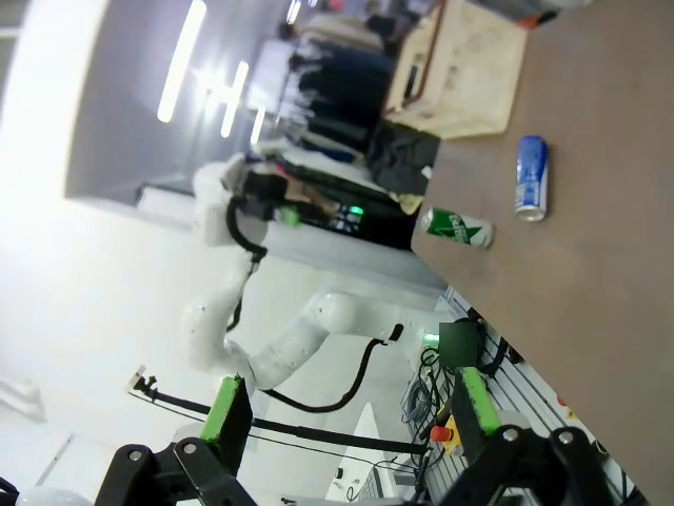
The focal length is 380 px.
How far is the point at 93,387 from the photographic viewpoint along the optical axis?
5.725 ft

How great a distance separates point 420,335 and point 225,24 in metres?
1.866

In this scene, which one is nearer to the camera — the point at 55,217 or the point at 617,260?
the point at 617,260

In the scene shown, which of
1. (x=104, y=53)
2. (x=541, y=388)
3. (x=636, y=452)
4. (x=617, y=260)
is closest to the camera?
(x=636, y=452)

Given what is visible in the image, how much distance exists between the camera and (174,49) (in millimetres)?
1774

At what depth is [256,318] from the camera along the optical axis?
1.664 metres

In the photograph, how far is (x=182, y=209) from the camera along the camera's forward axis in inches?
64.06

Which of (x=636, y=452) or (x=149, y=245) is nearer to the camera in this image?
(x=636, y=452)

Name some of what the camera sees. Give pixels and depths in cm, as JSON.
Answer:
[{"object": "blue can", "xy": [532, 177], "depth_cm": 53.2}]

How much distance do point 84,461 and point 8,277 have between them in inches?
46.65

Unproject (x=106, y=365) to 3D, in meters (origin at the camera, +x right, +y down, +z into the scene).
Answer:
(-1.196, 0.542, 1.705)

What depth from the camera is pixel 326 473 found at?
1969 millimetres

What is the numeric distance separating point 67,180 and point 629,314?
2.003m

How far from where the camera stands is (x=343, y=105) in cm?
151.4

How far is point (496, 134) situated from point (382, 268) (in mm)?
1174

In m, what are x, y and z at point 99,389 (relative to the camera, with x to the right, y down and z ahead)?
(-1.300, 0.703, 1.748)

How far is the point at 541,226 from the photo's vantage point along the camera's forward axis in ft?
1.782

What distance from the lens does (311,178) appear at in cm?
159.4
